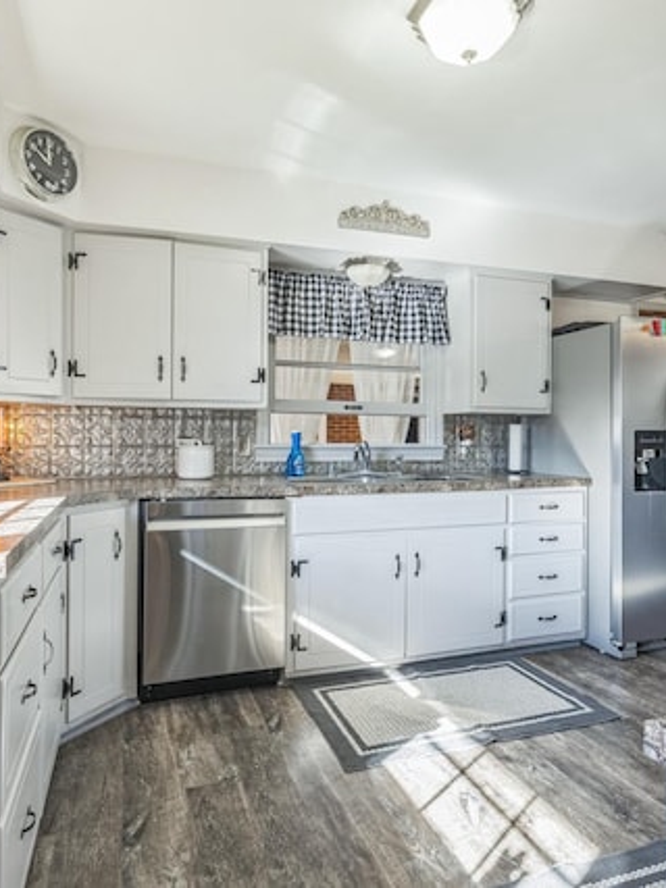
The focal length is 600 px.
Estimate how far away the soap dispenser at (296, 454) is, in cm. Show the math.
Edges: (295, 431), (295, 478)
Actual span: about 26.3 cm
Apparent span = 478 - 431 = 47 px
Depth = focal length * actual span / apparent span = 600 * 26.3 / 47 = 335.7 cm
